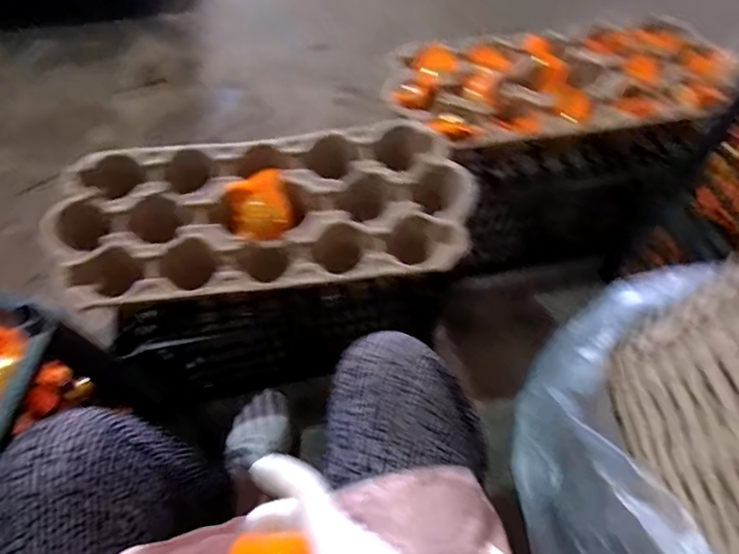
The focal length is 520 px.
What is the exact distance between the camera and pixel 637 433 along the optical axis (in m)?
0.555

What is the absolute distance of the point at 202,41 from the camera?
1329 mm

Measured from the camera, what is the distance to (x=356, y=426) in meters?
0.418

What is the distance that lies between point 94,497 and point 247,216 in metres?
0.380

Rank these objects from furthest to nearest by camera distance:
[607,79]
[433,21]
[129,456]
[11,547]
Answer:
[433,21] → [607,79] → [129,456] → [11,547]

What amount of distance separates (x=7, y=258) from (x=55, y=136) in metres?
0.323

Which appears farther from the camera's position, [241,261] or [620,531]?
[241,261]

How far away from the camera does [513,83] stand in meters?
0.773

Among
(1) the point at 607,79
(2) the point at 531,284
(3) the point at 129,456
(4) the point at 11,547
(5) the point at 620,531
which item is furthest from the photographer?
(2) the point at 531,284

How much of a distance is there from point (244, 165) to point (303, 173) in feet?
0.291

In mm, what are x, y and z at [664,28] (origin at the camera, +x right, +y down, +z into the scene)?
(465, -392, 819)

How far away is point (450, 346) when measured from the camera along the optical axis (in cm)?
84.8

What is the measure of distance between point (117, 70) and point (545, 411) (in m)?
1.307

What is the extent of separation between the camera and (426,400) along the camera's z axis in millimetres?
426

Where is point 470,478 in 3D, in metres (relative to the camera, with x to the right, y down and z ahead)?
(0.082, 0.163, 0.419)

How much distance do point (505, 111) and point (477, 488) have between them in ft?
1.791

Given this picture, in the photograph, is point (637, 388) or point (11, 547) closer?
point (11, 547)

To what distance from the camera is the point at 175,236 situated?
637 millimetres

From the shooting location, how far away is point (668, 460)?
1.690 ft

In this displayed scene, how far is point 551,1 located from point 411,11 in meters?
0.603

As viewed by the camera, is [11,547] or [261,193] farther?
[261,193]

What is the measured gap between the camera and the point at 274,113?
1278 mm

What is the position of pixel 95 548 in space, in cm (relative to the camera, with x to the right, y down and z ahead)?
(-18.9, 18.7, 35.7)
